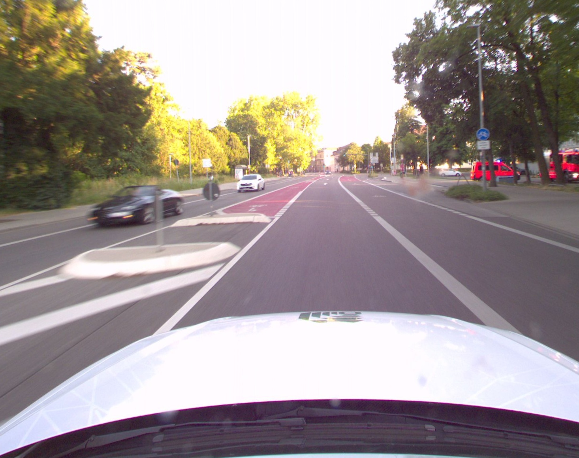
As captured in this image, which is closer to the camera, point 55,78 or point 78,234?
point 78,234

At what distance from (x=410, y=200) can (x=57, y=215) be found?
52.4 ft

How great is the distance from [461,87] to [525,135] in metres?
7.19

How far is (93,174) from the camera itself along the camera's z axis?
164ft

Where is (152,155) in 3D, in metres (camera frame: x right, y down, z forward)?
(-18.36, -10.24, 53.39)

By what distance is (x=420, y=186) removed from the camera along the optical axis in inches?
1223

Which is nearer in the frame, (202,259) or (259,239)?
(202,259)

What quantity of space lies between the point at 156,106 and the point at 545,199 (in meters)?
58.1

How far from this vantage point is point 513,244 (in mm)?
7548

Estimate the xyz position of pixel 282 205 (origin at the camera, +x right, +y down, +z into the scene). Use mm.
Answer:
(-223, -1116, 17339)

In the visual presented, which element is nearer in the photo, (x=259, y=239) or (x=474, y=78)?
(x=259, y=239)

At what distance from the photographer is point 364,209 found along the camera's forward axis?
14763 millimetres

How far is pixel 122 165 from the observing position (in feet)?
163

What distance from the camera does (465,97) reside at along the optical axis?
78.0ft

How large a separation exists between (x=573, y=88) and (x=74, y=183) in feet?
108

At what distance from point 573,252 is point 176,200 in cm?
1284

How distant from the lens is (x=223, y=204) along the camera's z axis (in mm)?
20251

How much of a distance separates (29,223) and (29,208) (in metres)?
4.33

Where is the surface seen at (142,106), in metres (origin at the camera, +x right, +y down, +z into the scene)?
(-7.87, -6.64, 20.83)

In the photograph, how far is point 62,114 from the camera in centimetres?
1479

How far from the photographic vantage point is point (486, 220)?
1102 centimetres

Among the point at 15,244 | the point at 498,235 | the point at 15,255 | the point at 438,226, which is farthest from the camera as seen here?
the point at 15,244

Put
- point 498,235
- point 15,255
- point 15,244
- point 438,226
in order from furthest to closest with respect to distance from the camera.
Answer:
point 15,244
point 438,226
point 15,255
point 498,235
